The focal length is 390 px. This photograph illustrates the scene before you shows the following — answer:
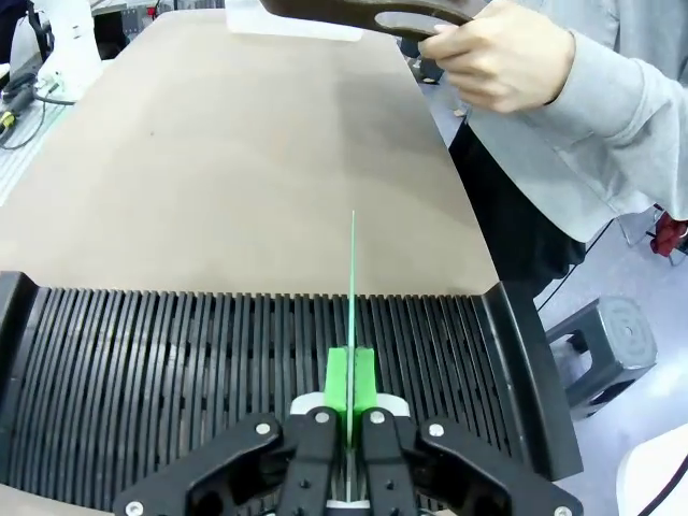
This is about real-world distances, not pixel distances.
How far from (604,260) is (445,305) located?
1.876 m

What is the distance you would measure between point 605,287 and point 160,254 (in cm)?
192.4

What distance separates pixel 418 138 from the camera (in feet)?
1.718

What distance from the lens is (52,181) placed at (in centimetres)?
38.1

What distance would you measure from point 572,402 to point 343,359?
1.272m

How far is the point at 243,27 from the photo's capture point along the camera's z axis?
0.680 meters

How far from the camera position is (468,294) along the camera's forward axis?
364 mm

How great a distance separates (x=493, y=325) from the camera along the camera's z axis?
32.0 centimetres

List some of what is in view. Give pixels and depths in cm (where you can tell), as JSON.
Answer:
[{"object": "green PCB", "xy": [352, 306]}, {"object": "black slotted rack", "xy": [216, 356], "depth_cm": 26.9}]

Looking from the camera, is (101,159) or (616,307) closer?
(101,159)

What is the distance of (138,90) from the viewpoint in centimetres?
52.1

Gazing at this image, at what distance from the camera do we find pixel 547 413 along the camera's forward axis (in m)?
0.255

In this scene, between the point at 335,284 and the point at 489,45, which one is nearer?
the point at 489,45

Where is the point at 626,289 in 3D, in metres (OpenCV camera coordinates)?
(1.459, 0.119, 1.608)

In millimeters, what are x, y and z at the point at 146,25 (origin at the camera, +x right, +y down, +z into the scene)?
(-1051, -1290, 1576)

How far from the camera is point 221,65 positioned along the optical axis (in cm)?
59.6

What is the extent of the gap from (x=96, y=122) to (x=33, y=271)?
0.277 metres

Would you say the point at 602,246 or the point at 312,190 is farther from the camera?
the point at 602,246
